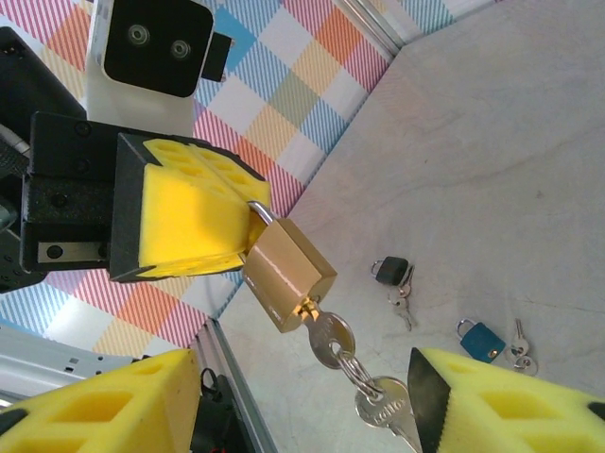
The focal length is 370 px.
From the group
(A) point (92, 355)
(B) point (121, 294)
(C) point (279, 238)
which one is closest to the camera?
(C) point (279, 238)

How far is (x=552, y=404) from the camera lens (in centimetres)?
6.4

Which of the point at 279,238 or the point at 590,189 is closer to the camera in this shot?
the point at 279,238

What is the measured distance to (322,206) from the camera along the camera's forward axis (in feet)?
2.171

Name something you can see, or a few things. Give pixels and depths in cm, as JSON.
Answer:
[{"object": "small blue padlock", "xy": [481, 341], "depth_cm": 28.0}, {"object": "brass padlock", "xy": [288, 274], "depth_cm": 10.1}, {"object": "silver key", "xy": [331, 338], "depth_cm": 9.9}, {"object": "small black padlock", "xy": [389, 270], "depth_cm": 40.4}]

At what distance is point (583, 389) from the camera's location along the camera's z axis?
0.738ft

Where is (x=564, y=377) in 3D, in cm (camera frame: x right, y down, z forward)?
(17.1, 9.6, 23.6)

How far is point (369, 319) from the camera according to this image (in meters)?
0.406

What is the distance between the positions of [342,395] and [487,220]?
22.5 centimetres

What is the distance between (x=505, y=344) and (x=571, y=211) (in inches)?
4.76

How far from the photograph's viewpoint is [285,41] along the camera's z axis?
0.762 m

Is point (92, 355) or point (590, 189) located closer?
point (590, 189)

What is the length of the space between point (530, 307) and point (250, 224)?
25.5 centimetres

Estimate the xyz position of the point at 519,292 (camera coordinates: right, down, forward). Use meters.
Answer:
(0.175, 0.051, 0.291)

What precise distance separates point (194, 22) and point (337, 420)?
13.87 inches

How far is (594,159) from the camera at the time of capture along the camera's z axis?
30.5cm

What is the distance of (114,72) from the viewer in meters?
0.152

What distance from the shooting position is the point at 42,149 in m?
0.142
